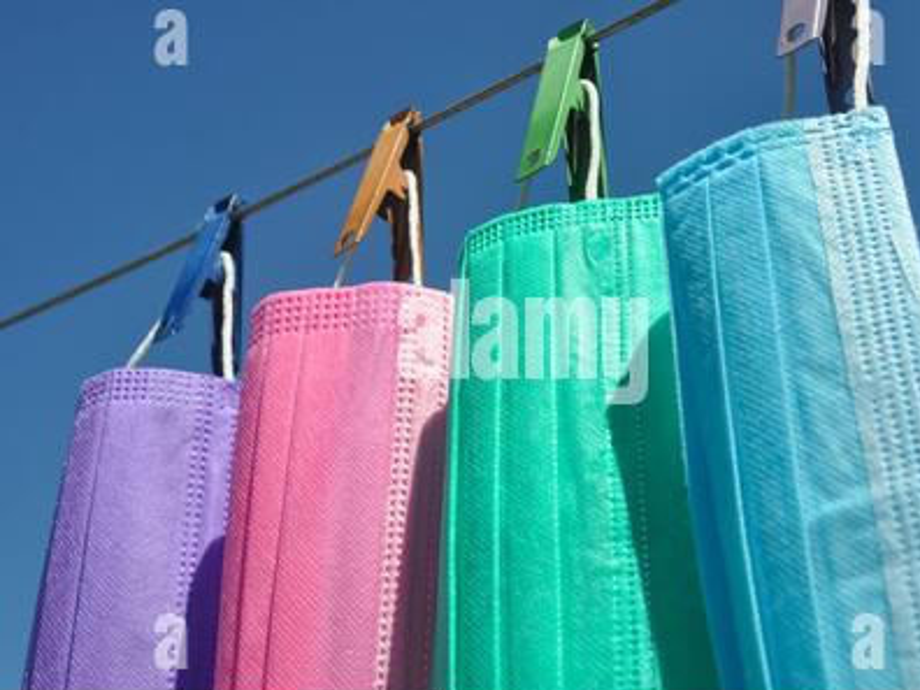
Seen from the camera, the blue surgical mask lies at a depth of 53.5 cm.
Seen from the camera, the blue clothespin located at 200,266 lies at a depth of 77.7 cm.
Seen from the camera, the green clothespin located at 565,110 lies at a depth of 66.4 cm.
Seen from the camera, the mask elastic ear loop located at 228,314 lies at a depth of 76.9 cm.
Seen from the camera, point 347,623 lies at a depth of 61.5 cm.
